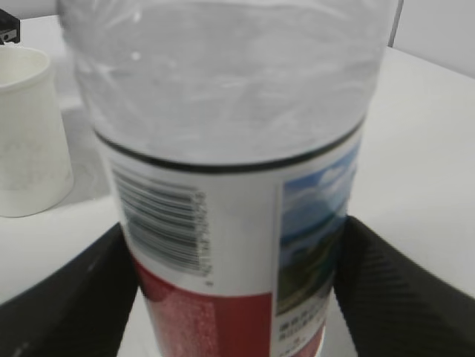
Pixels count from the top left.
Input: How far is the cup at (x=26, y=133) laterally from where the fingertips are?
(A) 4.6 in right
(B) 4.6 in left
Output: (B)
Input: Vertical misalignment, gripper frame, to the cup at (x=26, y=133): how much and which way?
Output: 0.1 in up
Input: Distance the end effector must still advance to draw even with the cup at (x=26, y=133)?
(A) 2.6 in
(B) 4.0 in
Output: (B)
